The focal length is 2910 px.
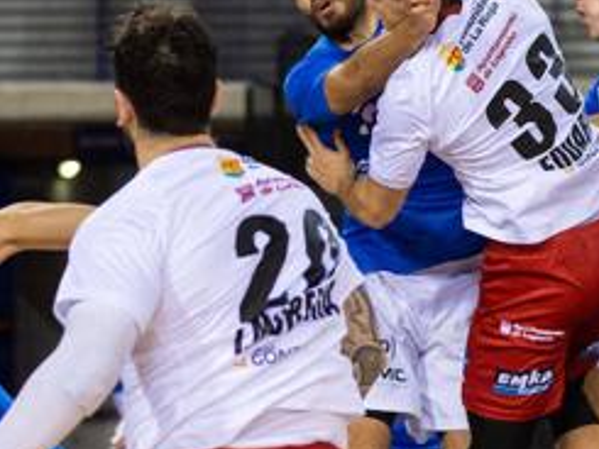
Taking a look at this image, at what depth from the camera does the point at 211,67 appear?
16.8 ft

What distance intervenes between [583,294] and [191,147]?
2554mm

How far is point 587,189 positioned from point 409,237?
0.54 meters

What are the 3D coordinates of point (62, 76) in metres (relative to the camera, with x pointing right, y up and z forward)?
(-1.84, 1.15, 22.71)

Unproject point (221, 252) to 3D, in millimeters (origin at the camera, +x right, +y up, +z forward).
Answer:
(-134, -48, 5004)

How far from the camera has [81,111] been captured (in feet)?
67.6

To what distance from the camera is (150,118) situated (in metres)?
5.14

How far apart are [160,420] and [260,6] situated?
19.3m

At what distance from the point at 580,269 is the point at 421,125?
0.64 m

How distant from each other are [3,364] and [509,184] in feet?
51.1

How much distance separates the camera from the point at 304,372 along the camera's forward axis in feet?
16.8

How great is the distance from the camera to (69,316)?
4.85m

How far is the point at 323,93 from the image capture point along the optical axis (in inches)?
290

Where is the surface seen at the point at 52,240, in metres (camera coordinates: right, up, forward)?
(-0.46, -0.03, 5.48)

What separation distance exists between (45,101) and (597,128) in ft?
43.5

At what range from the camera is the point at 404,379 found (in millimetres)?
7815

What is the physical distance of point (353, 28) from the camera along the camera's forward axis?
7.65 meters

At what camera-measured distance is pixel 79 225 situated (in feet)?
17.4
